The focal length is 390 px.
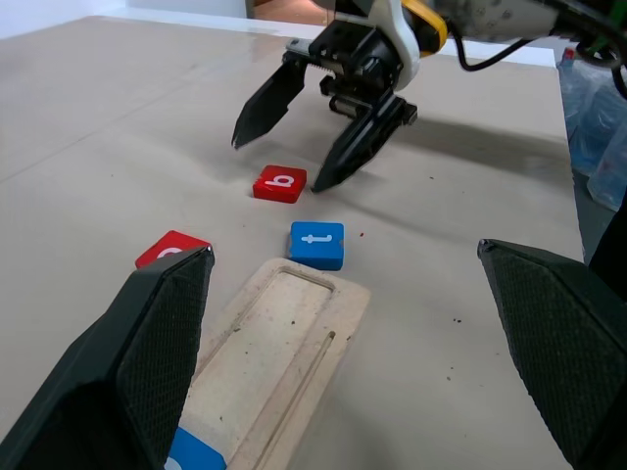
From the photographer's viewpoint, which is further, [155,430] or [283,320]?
[283,320]

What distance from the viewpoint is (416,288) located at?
0.673 feet

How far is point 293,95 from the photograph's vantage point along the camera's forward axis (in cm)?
29.9

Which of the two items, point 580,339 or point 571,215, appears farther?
point 571,215

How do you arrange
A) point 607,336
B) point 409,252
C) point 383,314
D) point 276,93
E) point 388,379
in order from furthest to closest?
point 276,93 > point 409,252 > point 383,314 > point 388,379 > point 607,336

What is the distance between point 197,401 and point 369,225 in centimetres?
14.3

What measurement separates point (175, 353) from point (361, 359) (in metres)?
0.112

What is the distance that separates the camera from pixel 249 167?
0.299 metres

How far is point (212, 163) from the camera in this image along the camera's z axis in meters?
0.304

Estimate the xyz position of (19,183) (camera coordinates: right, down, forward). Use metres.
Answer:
(-0.223, -0.038, 0.284)

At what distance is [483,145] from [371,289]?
7.84 inches

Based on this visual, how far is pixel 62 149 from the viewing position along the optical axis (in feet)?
1.059

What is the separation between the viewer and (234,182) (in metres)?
0.283

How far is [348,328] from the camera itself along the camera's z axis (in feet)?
0.605

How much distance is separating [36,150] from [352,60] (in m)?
0.275

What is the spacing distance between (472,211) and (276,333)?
0.516ft

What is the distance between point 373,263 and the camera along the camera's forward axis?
0.720 feet

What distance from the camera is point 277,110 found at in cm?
29.6

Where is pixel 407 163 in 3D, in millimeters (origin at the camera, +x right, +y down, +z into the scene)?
(71, -56, 305)

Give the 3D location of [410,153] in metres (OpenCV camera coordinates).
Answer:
(0.077, -0.067, 0.318)

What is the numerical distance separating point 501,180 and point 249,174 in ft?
0.617

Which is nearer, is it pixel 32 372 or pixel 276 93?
pixel 32 372

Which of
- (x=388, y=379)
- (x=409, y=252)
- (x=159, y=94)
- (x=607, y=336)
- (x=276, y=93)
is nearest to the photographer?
(x=607, y=336)
